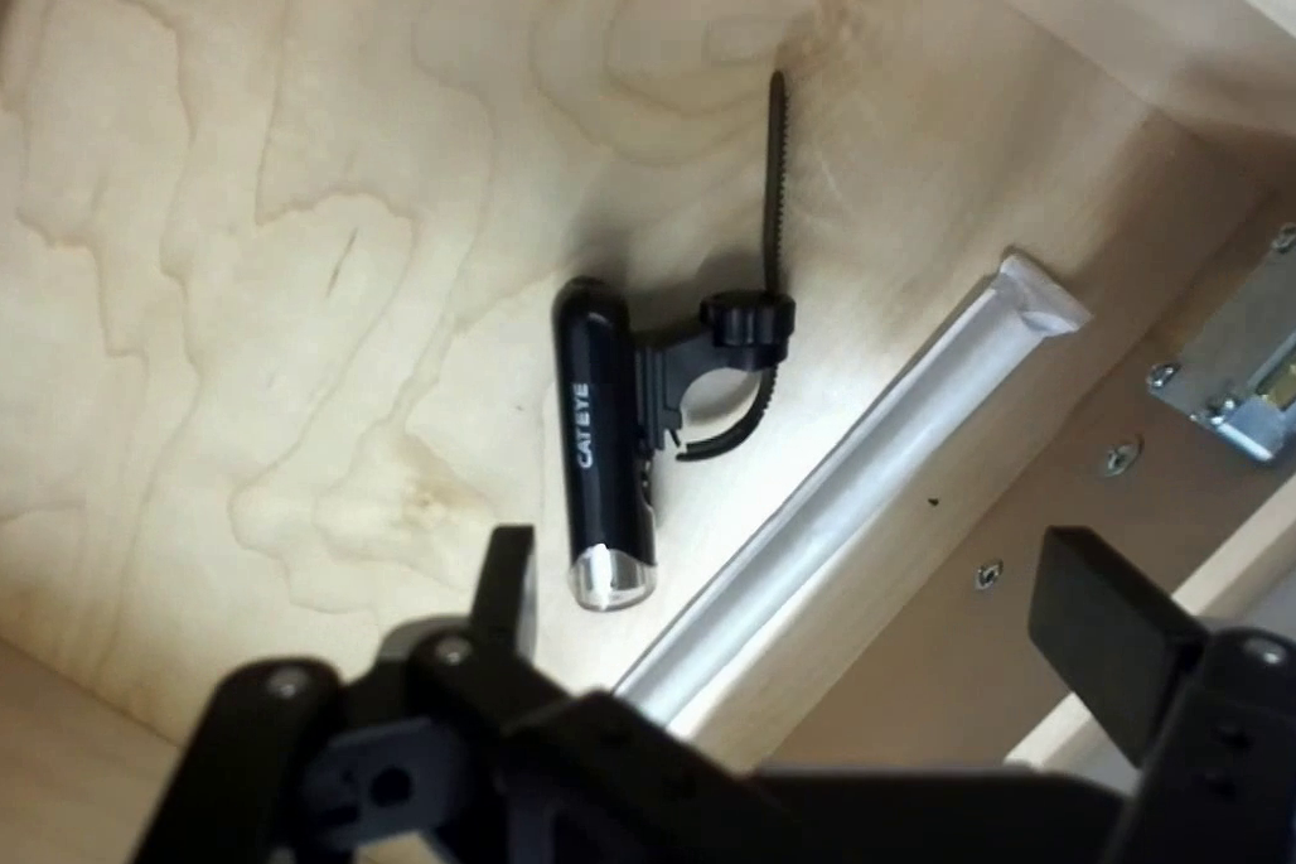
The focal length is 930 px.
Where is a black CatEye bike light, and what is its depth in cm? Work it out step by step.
Position in the image: (625, 373)
Edges: (556, 348), (787, 338)
Size in the image = √((787 − 556)² + (348 − 338)²) = 231 px
Physical size ≈ 5.9 cm
Distance = focal length × physical size ÷ size in the image = 930 × 5.9 ÷ 231 = 23.8 cm
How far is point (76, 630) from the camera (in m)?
0.325
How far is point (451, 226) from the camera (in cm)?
25.9
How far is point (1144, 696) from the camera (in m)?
0.128
